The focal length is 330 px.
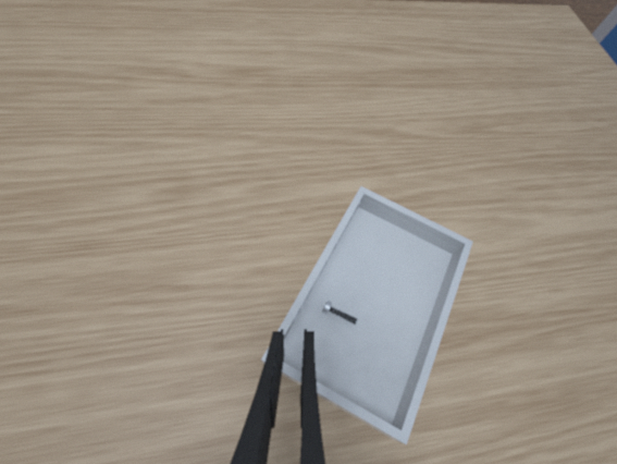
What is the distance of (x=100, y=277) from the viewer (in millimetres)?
230

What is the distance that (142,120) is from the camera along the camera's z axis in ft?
0.973

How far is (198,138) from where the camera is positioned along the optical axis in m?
0.293

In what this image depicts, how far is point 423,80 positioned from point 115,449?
410 millimetres

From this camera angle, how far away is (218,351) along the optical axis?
21.4cm

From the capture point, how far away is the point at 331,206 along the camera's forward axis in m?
0.272

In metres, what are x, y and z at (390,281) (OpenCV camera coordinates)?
(0.062, 0.037, 0.242)

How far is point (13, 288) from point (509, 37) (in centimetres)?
56.4

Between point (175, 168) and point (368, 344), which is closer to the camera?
point (368, 344)

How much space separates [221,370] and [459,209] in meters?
0.229

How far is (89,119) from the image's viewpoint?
292 millimetres

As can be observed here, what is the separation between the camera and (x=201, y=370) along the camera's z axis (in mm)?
208

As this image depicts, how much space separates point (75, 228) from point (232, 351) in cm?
14.9

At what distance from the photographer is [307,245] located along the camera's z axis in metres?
0.254

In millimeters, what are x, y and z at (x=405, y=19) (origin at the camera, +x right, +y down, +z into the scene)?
(121, -264, 406)
